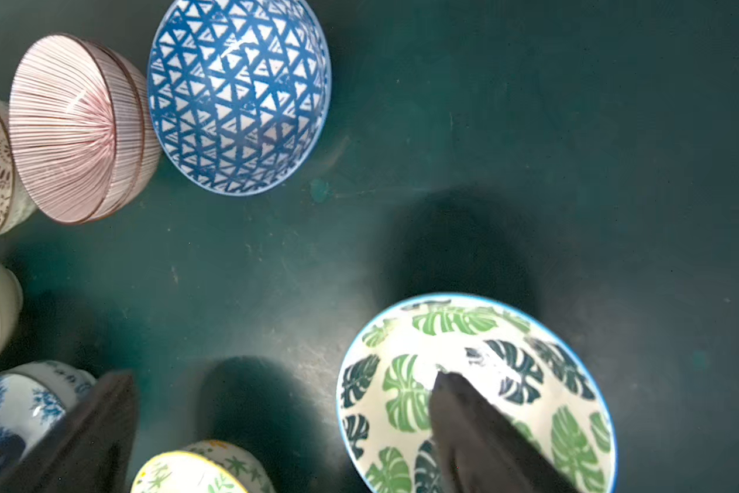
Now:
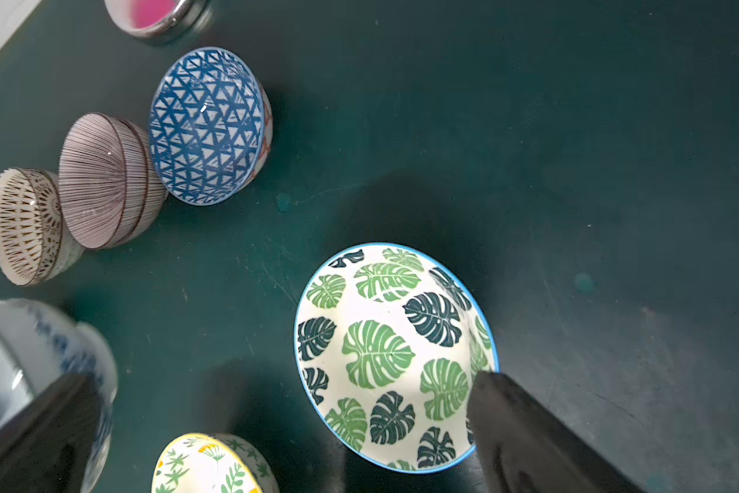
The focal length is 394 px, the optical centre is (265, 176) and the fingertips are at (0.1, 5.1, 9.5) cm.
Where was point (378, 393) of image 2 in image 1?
[420, 438]
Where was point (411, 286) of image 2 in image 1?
[482, 329]
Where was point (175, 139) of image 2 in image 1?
[182, 88]
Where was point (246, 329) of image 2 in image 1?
[250, 328]
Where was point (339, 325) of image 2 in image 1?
[382, 359]
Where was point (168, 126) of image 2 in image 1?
[174, 70]
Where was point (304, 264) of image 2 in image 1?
[338, 271]
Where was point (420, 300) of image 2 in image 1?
[491, 346]
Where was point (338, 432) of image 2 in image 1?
[379, 491]
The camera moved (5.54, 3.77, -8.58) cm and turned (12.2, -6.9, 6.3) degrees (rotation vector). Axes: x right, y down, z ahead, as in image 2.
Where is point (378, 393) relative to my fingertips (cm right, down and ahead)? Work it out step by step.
In image 1: (420, 438)
Lens distortion: small
With the camera's turn undone = (420, 438) rotated by (-12.2, 6.9, -6.3) degrees = (558, 579)
Shift in y = 579 - 393 = 186 px
Pixels from centre = 579 - 176 = 403 px
Depth = (focal length × move down - pixels from centre × move ahead) / shift = (394 × 3.77 - 403 × (-8.58)) / 186 = (1485.38 - (-3457.74)) / 186 = 4943.12 / 186 = 26.6 cm
Right of the camera ≈ 7.6 cm
Down from the camera ≈ 13.6 cm
Offset = (right, down, depth) - fingertips = (7.6, 13.6, 26.6) - (0.1, 5.1, 9.5) = (7.5, 8.5, 17.1) cm
If I closed now, would that point be between the fingertips? no
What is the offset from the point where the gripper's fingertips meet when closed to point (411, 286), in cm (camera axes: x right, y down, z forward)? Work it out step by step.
In image 1: (482, 329)
Lens distortion: small
With the camera's turn undone = (482, 329) rotated by (-12.2, 6.9, -6.3) degrees = (604, 421)
Shift in x = 604 - 411 = 193 px
Pixels from centre = 604 - 265 = 339 px
Depth = (focal length × move right - pixels from centre × move ahead) / shift = (394 × 5.54 - 339 × (-8.58)) / 193 = (2182.76 - (-2908.62)) / 193 = 5091.38 / 193 = 26.4 cm
Right of the camera ≈ 9.8 cm
Down from the camera ≈ 6.9 cm
Offset = (right, down, depth) - fingertips = (9.8, 6.9, 26.4) - (0.1, 5.1, 9.5) = (9.7, 1.8, 16.9) cm
If I closed now, would that point be between the fingertips? no
